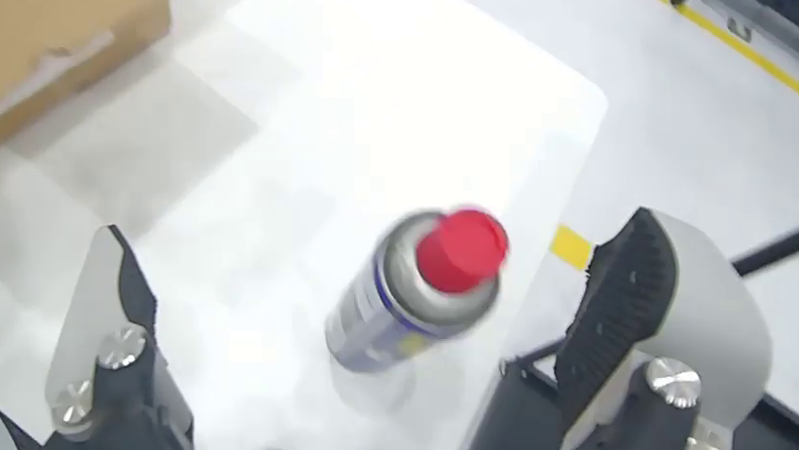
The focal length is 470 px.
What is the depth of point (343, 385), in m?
0.346
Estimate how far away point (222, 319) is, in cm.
35.0
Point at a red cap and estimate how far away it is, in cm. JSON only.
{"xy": [463, 249], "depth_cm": 19.6}
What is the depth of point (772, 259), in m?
0.475
